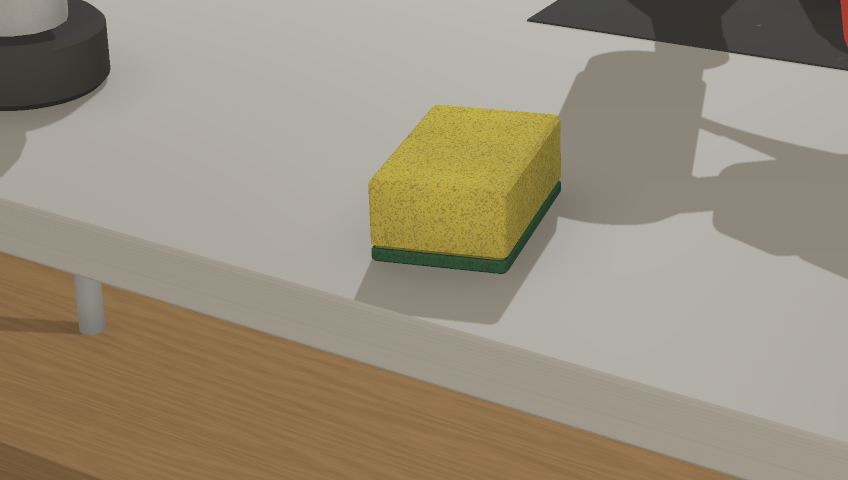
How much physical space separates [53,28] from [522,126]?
287 mm

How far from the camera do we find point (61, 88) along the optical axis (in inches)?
47.06

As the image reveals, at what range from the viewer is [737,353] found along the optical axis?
0.92m

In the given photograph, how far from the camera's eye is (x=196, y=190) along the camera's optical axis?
3.585 ft

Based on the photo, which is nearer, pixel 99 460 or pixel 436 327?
pixel 436 327

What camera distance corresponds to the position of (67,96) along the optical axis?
119.9 cm

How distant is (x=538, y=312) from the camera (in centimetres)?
96.3

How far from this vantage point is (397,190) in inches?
39.20

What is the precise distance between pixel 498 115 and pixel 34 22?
0.898 ft

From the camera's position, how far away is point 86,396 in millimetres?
2391

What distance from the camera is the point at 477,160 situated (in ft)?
3.33

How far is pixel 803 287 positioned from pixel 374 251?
7.24 inches

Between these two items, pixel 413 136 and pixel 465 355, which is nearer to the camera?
pixel 465 355

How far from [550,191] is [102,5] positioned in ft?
1.29

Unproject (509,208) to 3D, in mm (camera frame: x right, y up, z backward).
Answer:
(36, 13, -990)

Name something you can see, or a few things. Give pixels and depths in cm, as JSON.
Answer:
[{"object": "sponge", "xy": [466, 189], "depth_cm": 98.7}]

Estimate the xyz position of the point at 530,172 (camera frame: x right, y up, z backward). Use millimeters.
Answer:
(46, 29, -1018)

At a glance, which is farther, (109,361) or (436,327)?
(109,361)
